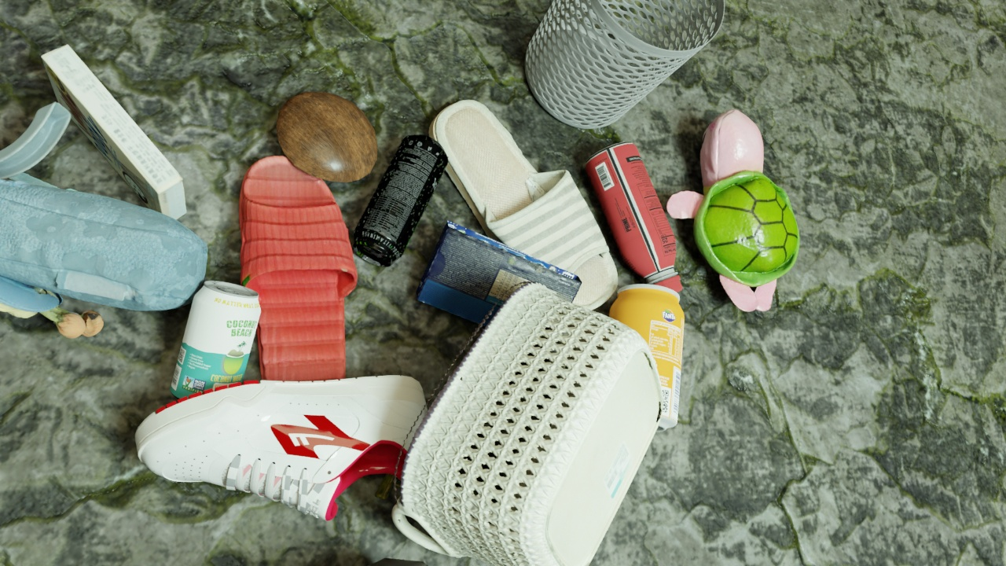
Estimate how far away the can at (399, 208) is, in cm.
72.3
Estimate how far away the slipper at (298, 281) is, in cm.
66.6
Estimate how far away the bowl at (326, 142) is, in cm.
71.6
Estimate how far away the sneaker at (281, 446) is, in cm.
59.7
